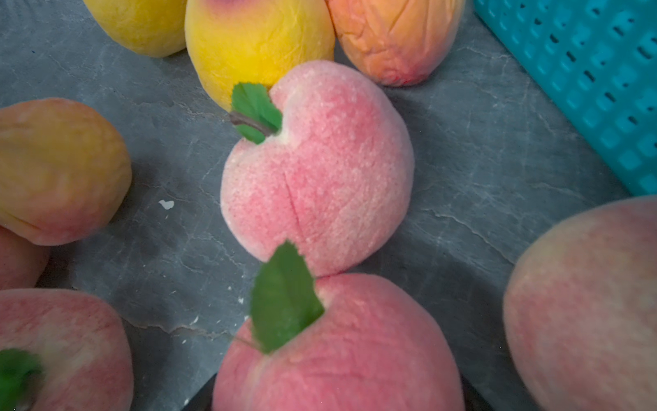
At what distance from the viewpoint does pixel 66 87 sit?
0.244 meters

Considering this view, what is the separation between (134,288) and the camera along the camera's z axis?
6.52 inches

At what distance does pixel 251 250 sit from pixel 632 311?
0.330 ft

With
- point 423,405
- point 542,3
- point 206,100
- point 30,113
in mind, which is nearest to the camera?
point 423,405

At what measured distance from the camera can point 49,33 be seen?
27.9 centimetres

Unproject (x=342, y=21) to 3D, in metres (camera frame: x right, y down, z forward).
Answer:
(0.007, -0.083, 0.131)

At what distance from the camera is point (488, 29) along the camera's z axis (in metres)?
0.162

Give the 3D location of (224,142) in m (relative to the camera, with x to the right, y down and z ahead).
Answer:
(-0.068, -0.039, 0.183)

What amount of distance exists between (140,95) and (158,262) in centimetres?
13.1

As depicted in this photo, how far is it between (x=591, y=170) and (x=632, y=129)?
0.103 feet

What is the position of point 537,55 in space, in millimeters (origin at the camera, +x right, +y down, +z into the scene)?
(103, -68, 129)

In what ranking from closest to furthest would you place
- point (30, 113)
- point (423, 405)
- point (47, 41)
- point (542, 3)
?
point (423, 405) < point (542, 3) < point (30, 113) < point (47, 41)

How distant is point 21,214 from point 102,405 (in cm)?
9.5

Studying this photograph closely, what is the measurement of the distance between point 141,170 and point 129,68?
0.327 feet

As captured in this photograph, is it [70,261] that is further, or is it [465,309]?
[70,261]

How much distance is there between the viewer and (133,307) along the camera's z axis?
0.162m

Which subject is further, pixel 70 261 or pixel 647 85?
pixel 70 261

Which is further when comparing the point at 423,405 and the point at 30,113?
the point at 30,113

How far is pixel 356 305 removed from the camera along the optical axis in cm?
7.7

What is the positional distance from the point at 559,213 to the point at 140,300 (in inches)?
8.77

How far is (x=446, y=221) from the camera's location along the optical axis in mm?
135

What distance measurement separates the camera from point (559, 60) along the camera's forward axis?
11.7 centimetres

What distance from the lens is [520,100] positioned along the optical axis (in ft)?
0.475
